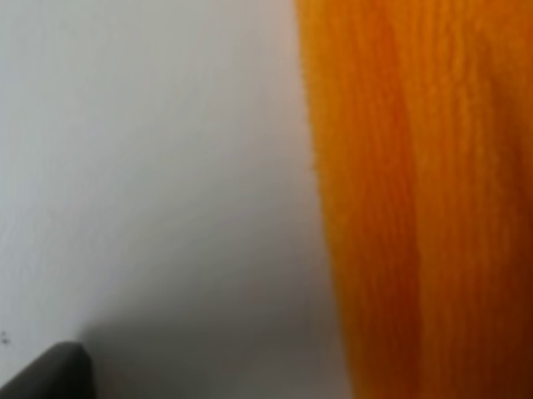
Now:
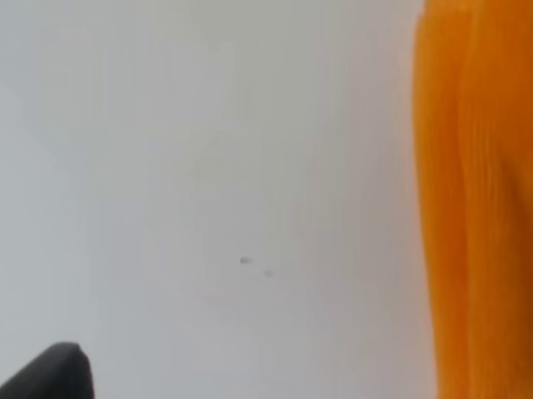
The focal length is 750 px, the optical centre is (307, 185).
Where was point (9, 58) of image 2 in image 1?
out of view
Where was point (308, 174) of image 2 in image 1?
[87, 130]
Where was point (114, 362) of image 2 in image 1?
out of view
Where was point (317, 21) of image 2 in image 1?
out of view
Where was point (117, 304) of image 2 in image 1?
out of view
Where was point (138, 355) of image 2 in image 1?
out of view
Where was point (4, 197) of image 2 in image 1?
out of view
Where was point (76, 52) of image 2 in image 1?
out of view
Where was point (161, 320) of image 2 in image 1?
out of view
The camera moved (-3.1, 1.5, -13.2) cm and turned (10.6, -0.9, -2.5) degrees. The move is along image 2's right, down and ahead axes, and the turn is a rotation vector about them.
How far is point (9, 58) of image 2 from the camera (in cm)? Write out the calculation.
In image 1: out of view, so can't triangulate
Estimated depth ≈ 23.2 cm
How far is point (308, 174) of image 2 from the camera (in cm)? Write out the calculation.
In image 1: (87, 130)
Lens distortion: small
Without the rotation = (87, 130) rotated by (-10.6, 0.9, 2.5) degrees = (99, 260)
Disparity in x = 99 - 308 = -209 px
Pixels from centre = 99 - 307 = -208 px
Depth = (focal length × move right - pixels from centre × move ahead) / disparity = (750 × (-3.1) - (-208) × (-13.2)) / (-209) = (-2325 - 2745.6) / (-209) = -5070.6 / (-209) = 24.3 cm
